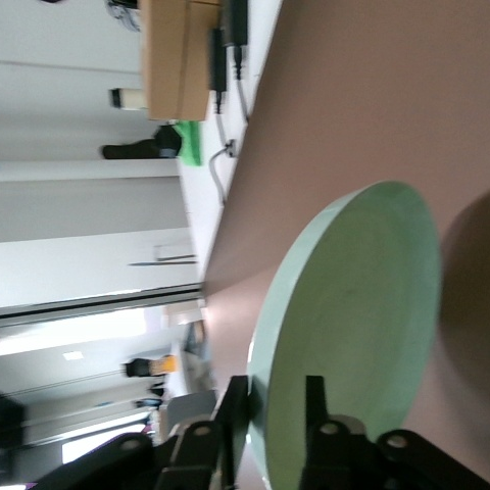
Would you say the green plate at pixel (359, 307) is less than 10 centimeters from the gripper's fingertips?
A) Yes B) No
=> A
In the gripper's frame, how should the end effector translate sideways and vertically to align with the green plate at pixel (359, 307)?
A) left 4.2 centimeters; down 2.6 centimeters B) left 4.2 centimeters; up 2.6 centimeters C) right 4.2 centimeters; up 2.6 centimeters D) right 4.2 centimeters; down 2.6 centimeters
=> C
